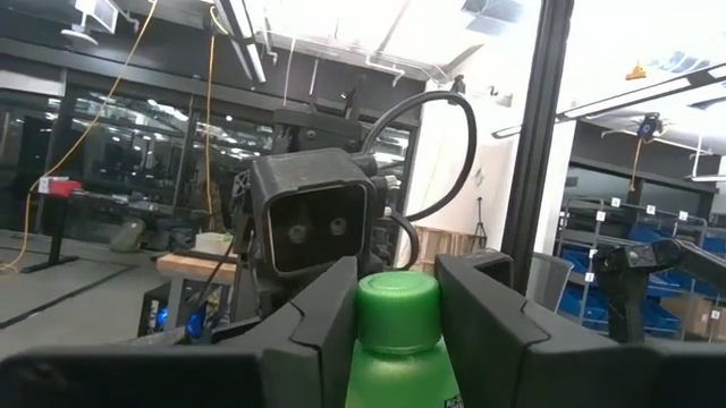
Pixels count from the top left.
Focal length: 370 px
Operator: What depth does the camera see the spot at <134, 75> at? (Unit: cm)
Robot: about 399.7 centimeters
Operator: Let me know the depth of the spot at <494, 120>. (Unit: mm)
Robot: about 4137 millimeters
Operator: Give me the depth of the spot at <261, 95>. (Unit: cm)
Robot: about 428.4 centimeters
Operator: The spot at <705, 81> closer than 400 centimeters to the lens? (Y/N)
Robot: Y
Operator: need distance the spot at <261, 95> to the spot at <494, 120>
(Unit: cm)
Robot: about 269.1 centimeters
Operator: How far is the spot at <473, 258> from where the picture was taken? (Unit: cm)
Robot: about 18.4 centimeters
